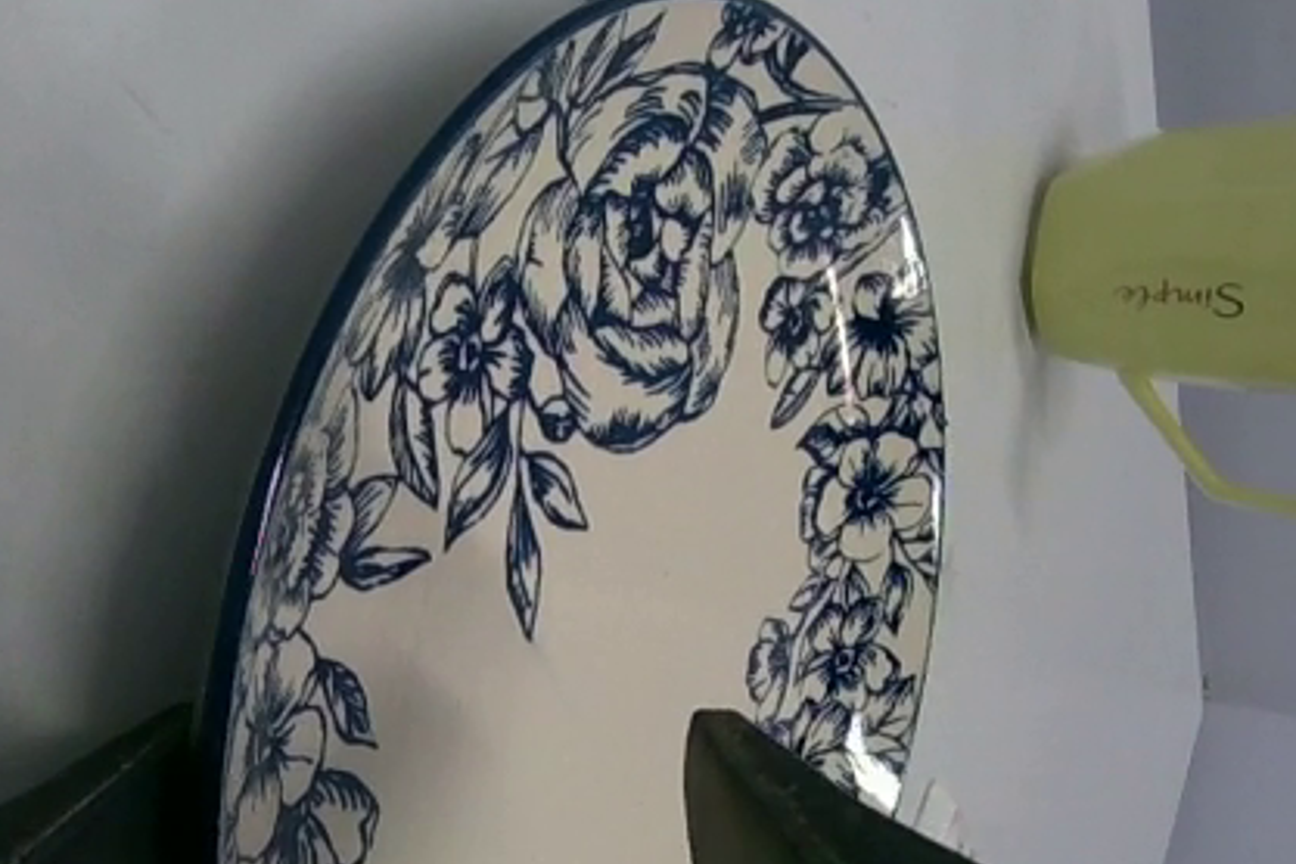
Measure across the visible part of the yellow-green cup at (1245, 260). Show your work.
True span ≈ 10.8 cm
Opposite edges: (1200, 487), (1273, 121)
Apparent span = sqrt((1273 - 1200)^2 + (487 - 121)^2) = 373 px
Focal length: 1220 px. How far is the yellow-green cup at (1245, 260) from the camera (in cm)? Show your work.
Distance = focal length * true span / apparent span = 1220 * 10.8 / 373 = 35.3 cm
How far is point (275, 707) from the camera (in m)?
0.14
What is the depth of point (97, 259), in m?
0.13
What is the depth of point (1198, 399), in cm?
68.8
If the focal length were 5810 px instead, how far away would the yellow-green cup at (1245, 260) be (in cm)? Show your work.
Distance = focal length * true span / apparent span = 5810 * 10.8 / 373 = 168.2 cm
